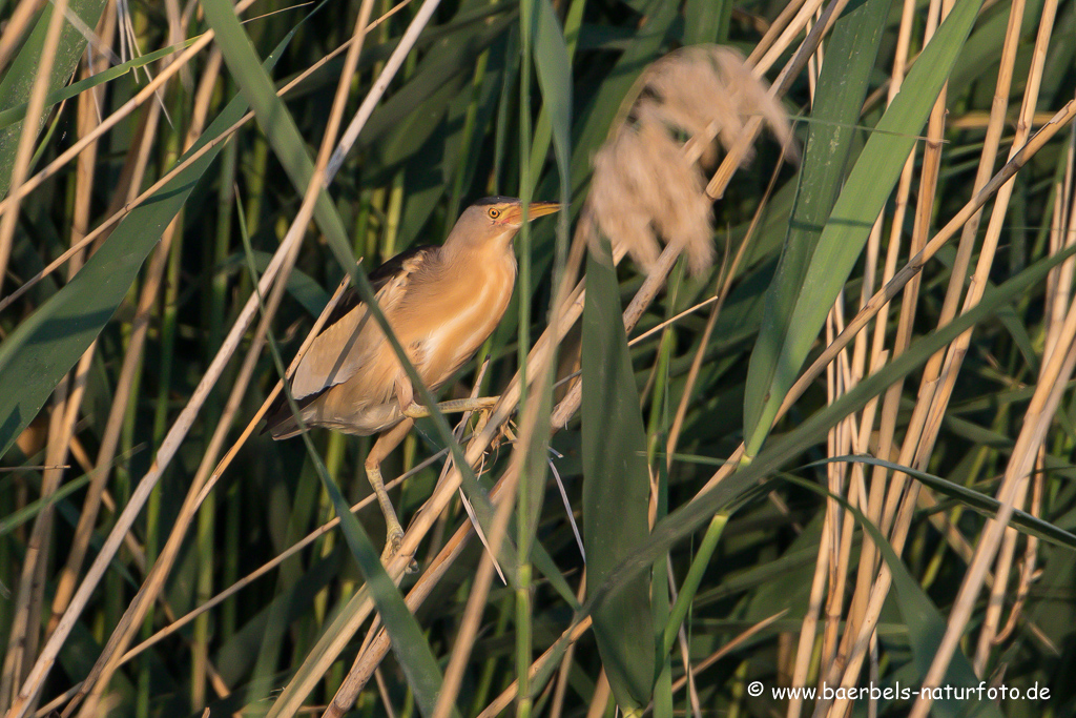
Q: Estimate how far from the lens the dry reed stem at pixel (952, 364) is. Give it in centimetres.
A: 93.2
